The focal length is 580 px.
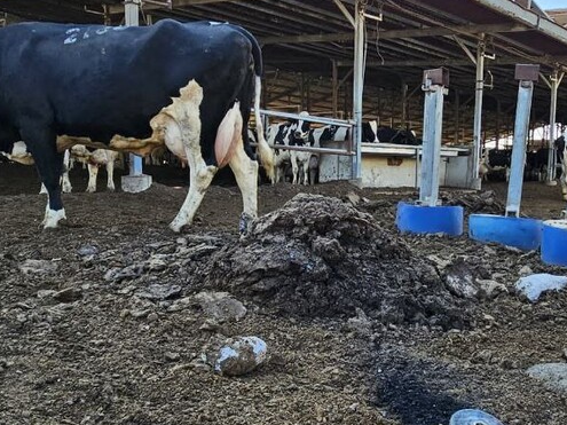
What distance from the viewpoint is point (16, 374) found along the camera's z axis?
7.86ft

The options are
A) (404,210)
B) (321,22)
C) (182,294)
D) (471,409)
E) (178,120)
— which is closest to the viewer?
(471,409)

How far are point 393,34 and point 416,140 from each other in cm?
451

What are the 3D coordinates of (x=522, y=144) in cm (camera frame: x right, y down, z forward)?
(230, -65, 539)

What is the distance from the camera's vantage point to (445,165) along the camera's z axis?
15570mm

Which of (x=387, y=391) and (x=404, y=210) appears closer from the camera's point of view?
(x=387, y=391)

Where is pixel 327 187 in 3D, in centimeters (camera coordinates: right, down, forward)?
(81, -44, 1038)

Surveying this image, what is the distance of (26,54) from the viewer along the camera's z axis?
5415 mm

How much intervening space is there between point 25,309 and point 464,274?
103 inches

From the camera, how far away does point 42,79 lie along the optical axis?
17.5ft

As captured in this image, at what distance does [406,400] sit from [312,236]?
5.24ft

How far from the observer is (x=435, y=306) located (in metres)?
3.17

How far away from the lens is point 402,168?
44.4ft

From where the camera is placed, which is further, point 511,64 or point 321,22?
point 511,64

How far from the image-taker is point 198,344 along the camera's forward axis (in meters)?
2.66

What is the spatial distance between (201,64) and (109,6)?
1039cm

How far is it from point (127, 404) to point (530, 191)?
15124mm

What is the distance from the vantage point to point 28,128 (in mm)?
5440

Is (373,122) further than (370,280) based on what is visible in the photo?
Yes

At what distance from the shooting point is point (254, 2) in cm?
1351

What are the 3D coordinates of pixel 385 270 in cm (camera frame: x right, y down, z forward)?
(64, 36, 353)

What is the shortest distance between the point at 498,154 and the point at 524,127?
73.3 feet

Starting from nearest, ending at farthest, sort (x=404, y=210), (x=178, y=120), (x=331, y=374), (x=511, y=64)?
(x=331, y=374) < (x=178, y=120) < (x=404, y=210) < (x=511, y=64)
